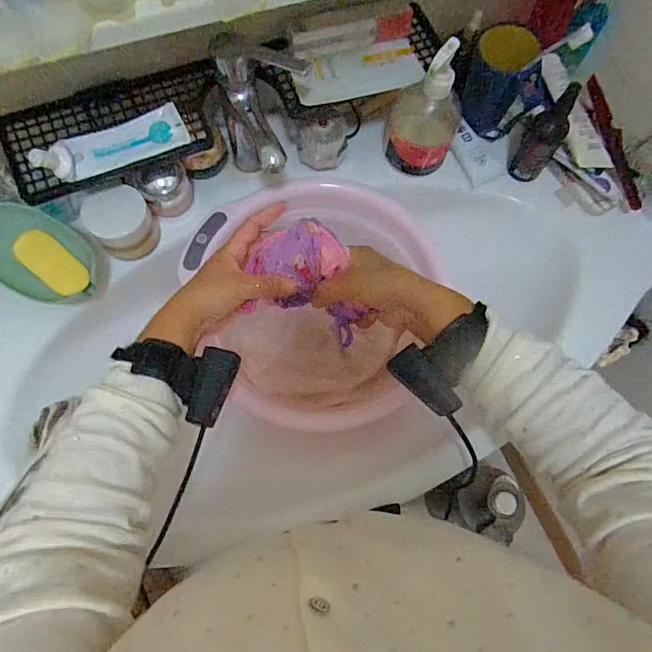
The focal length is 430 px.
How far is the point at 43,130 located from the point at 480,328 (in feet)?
1.618

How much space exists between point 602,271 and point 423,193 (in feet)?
0.810

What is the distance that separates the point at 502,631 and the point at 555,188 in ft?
1.777

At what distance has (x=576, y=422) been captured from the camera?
12.19 inches

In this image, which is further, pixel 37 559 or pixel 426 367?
pixel 426 367

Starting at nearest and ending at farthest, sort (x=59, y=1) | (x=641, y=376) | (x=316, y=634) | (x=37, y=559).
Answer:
(x=316, y=634) → (x=37, y=559) → (x=59, y=1) → (x=641, y=376)

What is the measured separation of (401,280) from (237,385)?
0.241 metres

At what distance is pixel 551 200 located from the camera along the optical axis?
0.570 meters

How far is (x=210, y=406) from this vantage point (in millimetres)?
384

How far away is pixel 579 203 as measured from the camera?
22.12 inches

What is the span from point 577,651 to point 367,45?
22.45 inches

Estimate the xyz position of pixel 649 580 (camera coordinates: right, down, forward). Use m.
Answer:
(0.170, 0.134, 0.226)

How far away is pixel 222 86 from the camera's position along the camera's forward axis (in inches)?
18.50

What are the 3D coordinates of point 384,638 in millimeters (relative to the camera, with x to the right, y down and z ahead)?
(28, 149, 204)

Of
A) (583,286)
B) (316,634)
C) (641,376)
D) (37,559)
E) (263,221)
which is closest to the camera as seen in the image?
(316,634)

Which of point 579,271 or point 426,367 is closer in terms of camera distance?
point 426,367

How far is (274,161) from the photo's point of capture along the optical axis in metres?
0.457

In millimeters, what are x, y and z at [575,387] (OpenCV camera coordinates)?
(188, 47, 323)

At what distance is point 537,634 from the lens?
0.200 m

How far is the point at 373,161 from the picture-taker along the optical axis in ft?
1.975

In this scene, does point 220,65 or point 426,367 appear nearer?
point 426,367

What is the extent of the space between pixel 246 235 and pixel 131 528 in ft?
0.894

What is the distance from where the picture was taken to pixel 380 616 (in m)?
0.218
